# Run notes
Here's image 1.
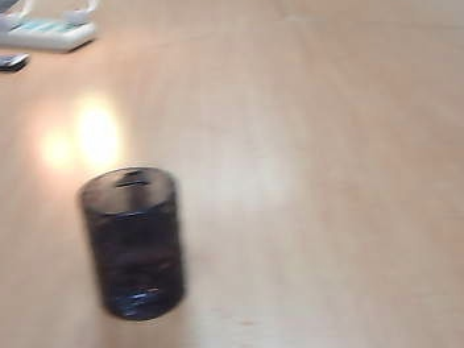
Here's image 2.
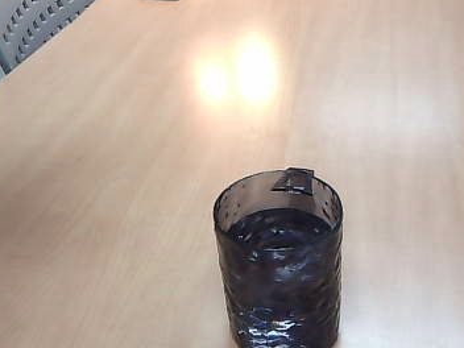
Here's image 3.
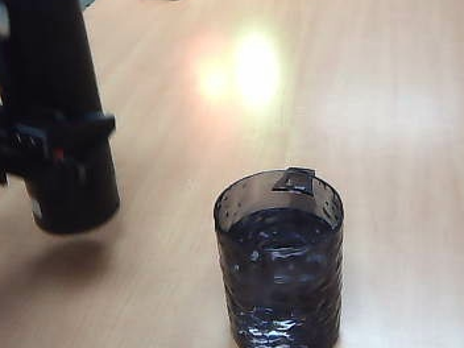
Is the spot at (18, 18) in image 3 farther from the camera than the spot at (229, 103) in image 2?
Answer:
nope
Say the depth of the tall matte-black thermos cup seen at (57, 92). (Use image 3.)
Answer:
39.6 cm
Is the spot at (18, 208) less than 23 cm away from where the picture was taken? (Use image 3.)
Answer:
nope
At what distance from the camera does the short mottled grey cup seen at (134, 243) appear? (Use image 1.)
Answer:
44.6 cm
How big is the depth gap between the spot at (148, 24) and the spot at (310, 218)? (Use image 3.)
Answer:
52.2 cm
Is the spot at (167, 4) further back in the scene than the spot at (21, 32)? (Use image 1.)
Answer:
yep
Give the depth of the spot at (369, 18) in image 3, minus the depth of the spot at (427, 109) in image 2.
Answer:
22.2 cm
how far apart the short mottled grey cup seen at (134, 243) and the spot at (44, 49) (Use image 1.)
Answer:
87.0 cm
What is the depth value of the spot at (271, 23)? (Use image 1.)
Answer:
130.3 cm
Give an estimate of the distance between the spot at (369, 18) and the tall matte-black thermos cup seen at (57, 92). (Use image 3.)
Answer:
57.4 cm
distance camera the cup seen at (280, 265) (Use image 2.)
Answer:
33.6 cm
